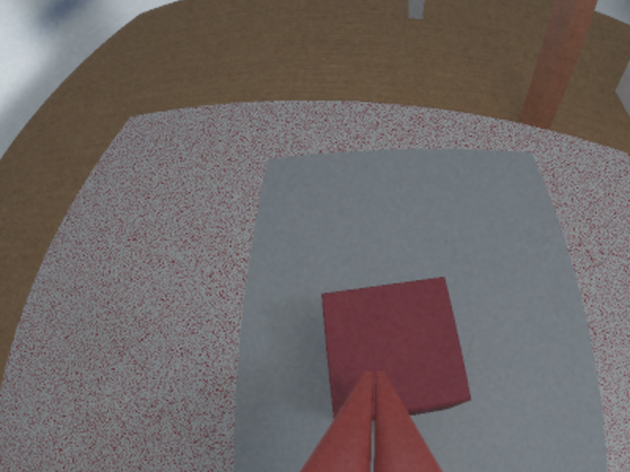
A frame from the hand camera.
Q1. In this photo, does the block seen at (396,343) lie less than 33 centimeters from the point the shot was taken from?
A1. Yes.

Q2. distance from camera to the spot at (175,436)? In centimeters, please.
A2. 19.9 centimeters.

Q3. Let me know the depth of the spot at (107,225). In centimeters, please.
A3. 32.5 centimeters.

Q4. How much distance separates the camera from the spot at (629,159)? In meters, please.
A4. 0.257 meters.

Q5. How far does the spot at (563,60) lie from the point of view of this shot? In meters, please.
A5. 0.964 meters.

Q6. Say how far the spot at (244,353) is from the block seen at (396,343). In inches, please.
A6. 4.7 inches.

